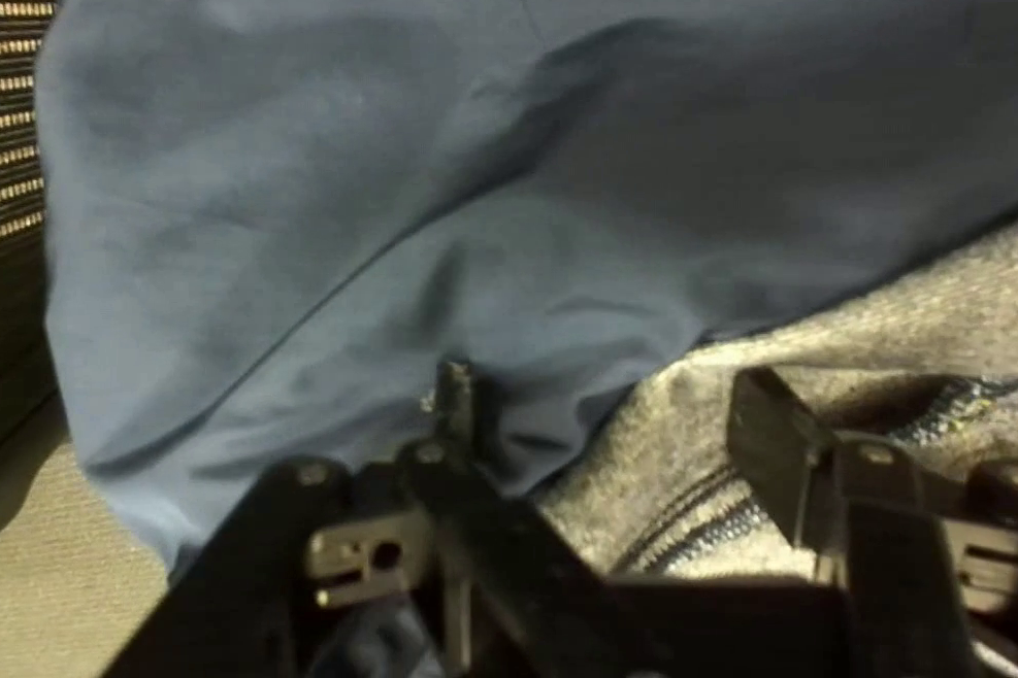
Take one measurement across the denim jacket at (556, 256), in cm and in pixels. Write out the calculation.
True size ≈ 17.1 cm
Endpoints: (47, 256), (917, 256)
Size in the image = 917 - 47 = 870 px
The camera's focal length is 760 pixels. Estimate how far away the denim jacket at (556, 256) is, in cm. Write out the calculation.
Distance from the camera = focal length · true size / size in the image = 760 · 17.1 / 870 = 14.9 cm
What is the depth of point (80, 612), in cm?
119.1
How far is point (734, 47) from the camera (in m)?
0.14
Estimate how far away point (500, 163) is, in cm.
14.7
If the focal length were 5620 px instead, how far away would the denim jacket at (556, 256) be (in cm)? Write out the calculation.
Distance from the camera = focal length · true size / size in the image = 5620 · 17.1 / 870 = 110.5 cm
